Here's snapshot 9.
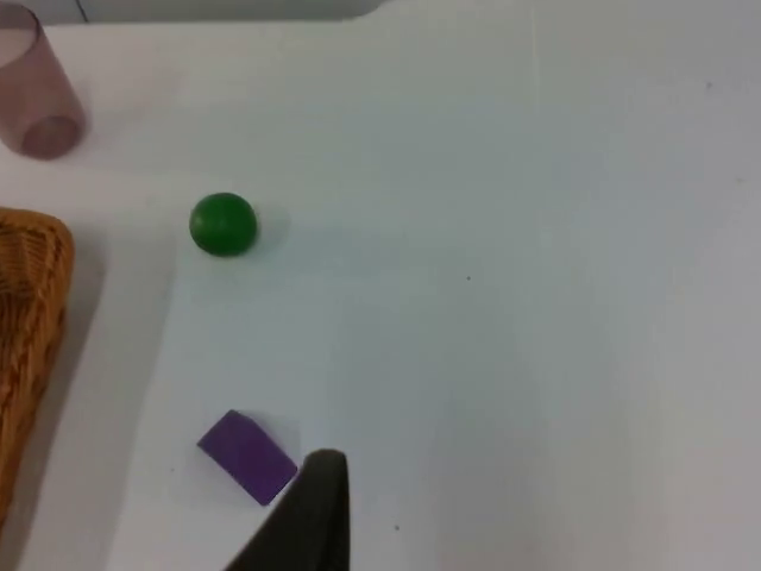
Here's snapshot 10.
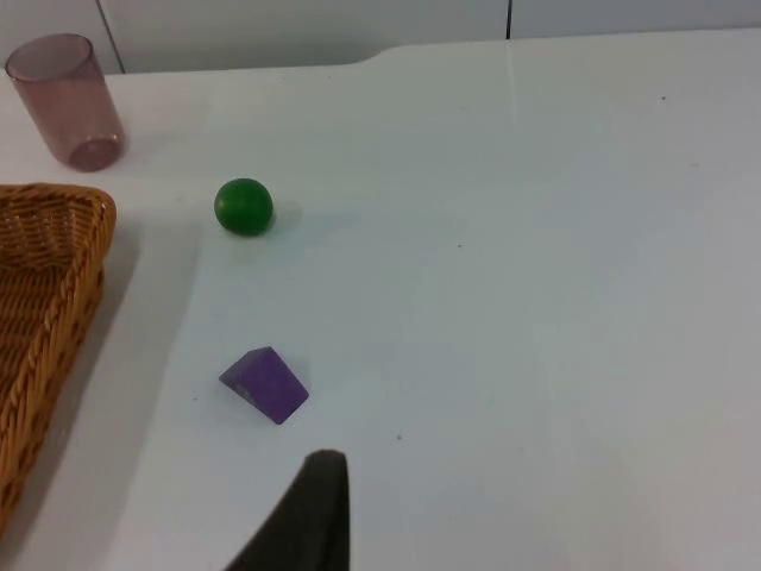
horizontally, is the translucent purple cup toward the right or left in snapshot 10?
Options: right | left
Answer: left
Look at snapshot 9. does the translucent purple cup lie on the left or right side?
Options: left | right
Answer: left
